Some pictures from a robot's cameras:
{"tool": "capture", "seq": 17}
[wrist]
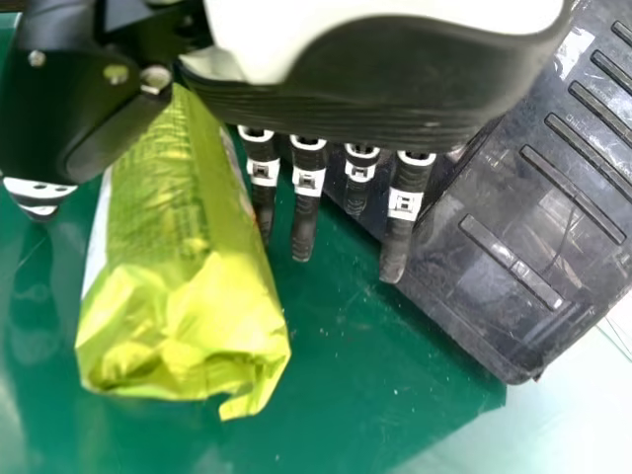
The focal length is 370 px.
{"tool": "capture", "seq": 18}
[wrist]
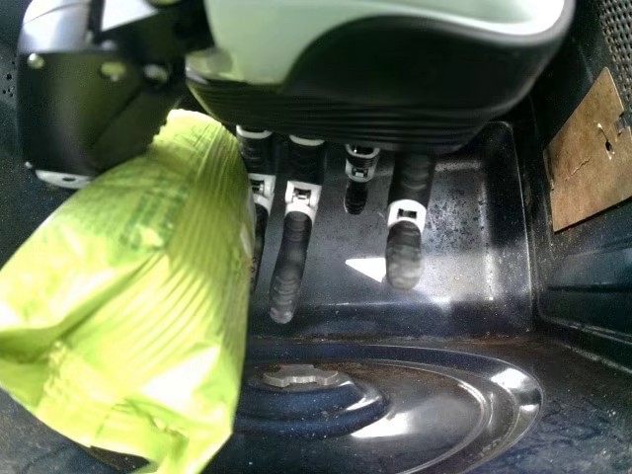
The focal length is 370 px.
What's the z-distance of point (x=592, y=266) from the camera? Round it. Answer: About 16 cm
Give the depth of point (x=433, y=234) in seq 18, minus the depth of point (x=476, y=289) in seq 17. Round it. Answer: 13 cm
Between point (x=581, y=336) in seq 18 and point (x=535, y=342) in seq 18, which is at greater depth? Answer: Point (x=535, y=342) in seq 18
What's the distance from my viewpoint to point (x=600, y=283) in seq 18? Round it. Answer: About 15 cm
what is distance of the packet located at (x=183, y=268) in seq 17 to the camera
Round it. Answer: About 9 cm
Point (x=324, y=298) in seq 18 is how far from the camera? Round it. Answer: About 32 cm
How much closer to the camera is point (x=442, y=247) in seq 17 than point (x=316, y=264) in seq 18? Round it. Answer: 14 cm
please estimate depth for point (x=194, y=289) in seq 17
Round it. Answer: About 9 cm
